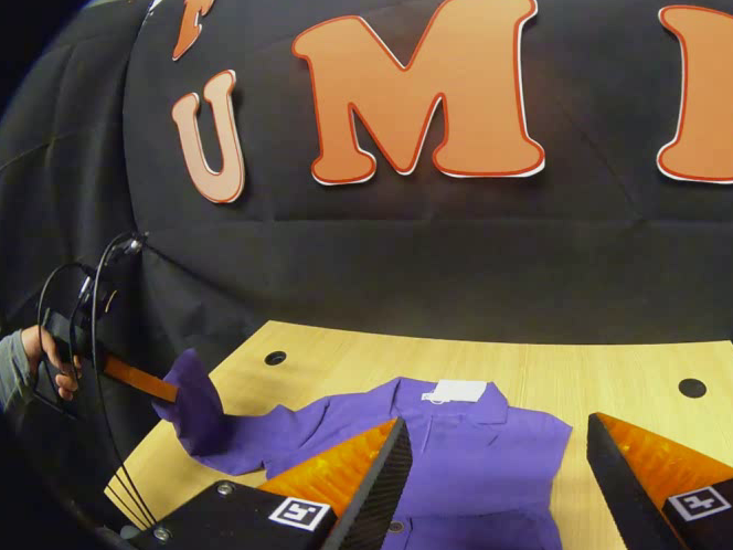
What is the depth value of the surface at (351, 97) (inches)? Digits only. 18
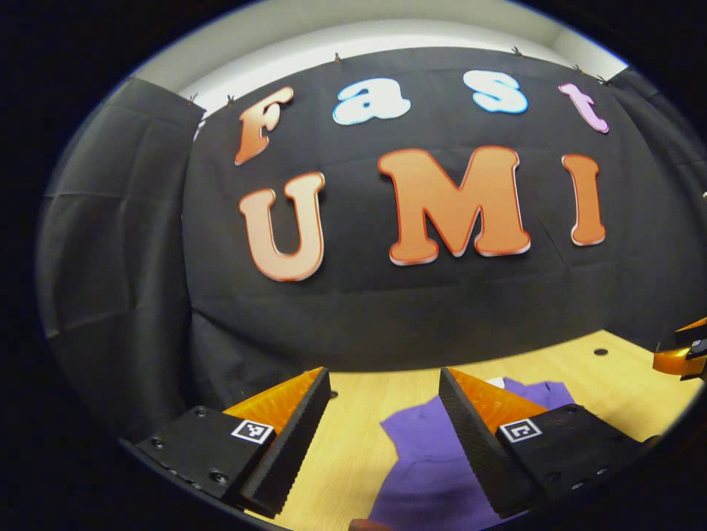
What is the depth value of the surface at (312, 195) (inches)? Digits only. 27
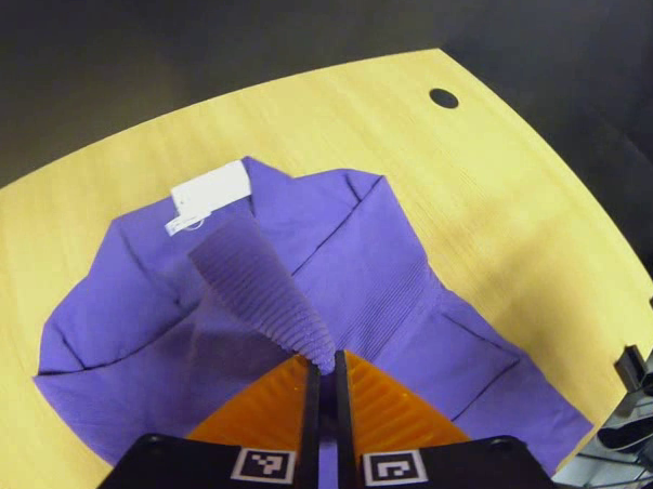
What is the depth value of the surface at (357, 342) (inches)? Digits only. 12
